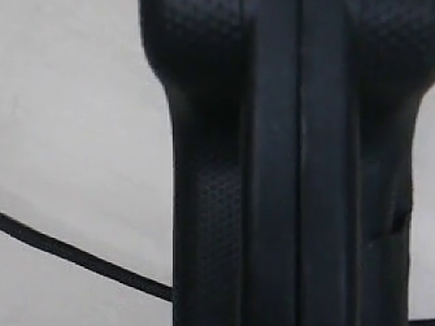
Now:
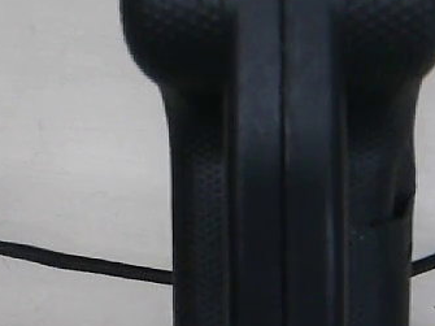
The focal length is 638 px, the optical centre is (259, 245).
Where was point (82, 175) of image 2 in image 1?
[71, 162]
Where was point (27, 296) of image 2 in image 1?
out of view
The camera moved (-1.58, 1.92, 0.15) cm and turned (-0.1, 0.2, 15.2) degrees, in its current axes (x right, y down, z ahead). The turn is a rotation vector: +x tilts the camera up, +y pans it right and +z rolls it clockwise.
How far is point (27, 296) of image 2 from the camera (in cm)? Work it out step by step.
Same point in image 1: out of view, so can't triangulate
Depth by eye ≈ 33.9 cm
